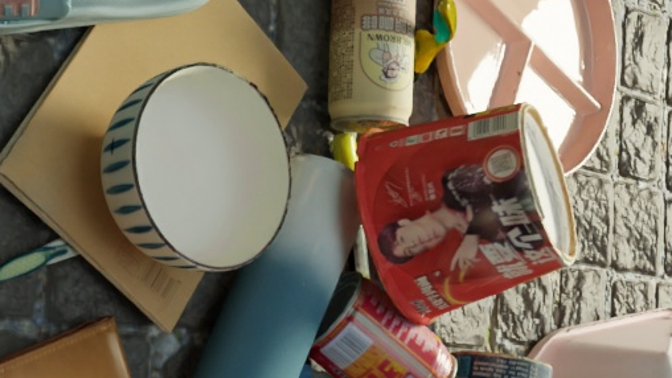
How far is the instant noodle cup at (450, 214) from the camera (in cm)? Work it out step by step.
Edge pixels: (364, 234), (566, 184)
Physical size ≈ 13.5 cm
Size in the image = √((566 - 364)² + (234 - 184)²) = 208 px
Focal length ≈ 1210 px
Distance = focal length · physical size / size in the image = 1210 · 13.5 / 208 = 78.5 cm
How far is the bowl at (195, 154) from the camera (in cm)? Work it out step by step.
Edge pixels: (202, 63), (202, 272)
Physical size ≈ 12.0 cm
Size in the image = 272 - 63 = 209 px
Distance = focal length · physical size / size in the image = 1210 · 12.0 / 209 = 69.5 cm
